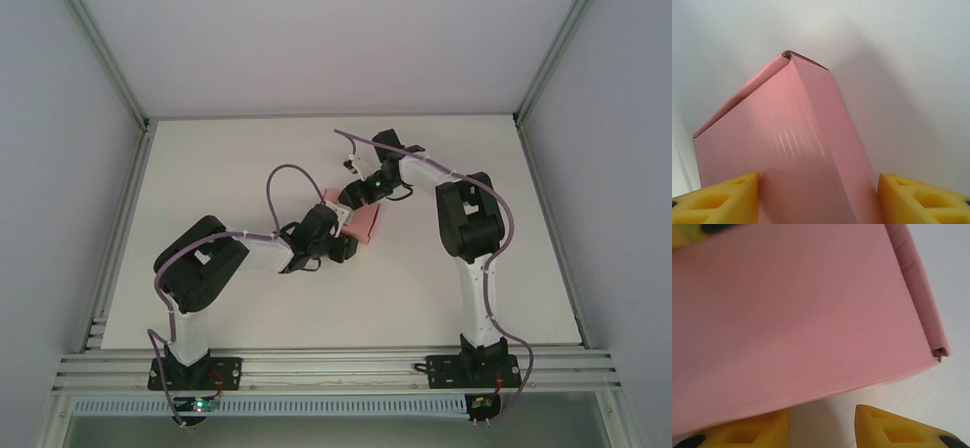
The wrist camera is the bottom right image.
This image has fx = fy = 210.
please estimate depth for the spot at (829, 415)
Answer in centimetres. Around 11 cm.
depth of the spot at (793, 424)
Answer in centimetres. Around 10 cm.
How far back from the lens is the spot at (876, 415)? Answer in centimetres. Around 8 cm.
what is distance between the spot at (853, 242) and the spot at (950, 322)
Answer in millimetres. Around 131 mm.
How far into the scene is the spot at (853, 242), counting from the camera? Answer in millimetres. Around 61 mm.
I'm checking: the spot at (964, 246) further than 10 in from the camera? No.
